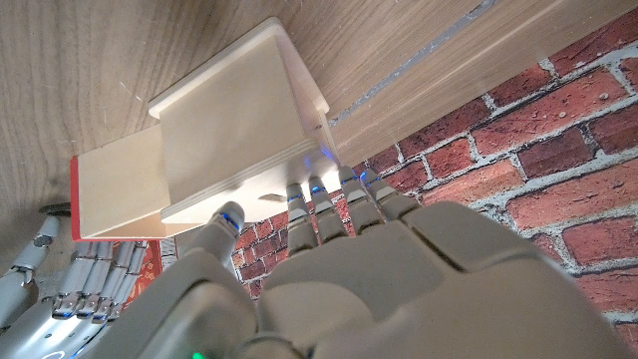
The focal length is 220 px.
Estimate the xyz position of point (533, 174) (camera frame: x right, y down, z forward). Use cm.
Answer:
(39.0, -1.9, 39.3)

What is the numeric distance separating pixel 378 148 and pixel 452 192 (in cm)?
18.1

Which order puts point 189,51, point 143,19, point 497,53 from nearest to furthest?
point 143,19, point 189,51, point 497,53

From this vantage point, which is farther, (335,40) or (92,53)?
(335,40)

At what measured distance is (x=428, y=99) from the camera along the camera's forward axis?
357mm

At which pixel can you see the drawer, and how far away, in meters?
[110, 184], 0.218 meters

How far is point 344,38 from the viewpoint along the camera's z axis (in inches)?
8.02

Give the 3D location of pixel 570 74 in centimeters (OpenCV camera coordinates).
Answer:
(42.1, -16.8, 36.4)

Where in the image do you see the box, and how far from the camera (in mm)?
(234, 126), 159 mm

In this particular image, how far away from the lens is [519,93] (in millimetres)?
406

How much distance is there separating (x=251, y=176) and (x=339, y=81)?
16.7 cm

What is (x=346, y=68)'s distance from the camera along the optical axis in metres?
0.24

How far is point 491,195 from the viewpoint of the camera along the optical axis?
43.2cm

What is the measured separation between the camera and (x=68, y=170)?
0.25 m

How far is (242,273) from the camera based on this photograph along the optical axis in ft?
3.30

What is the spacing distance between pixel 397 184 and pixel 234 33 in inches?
18.94

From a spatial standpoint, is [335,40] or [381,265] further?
[335,40]

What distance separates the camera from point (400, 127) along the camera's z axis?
1.374 ft

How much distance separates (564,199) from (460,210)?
479 mm
